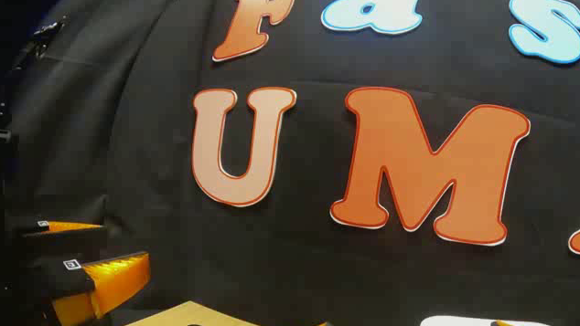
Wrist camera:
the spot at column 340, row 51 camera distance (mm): 549
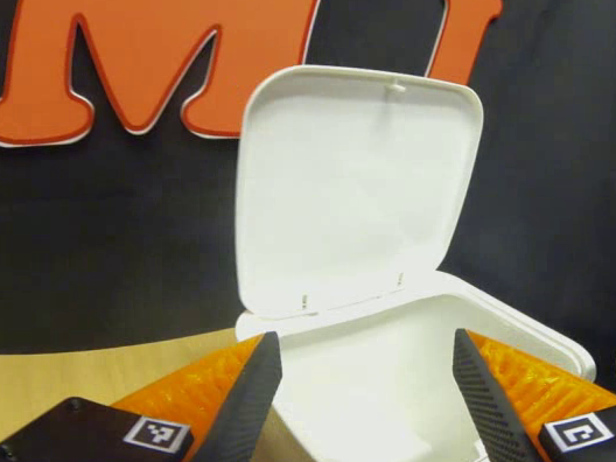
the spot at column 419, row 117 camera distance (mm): 245
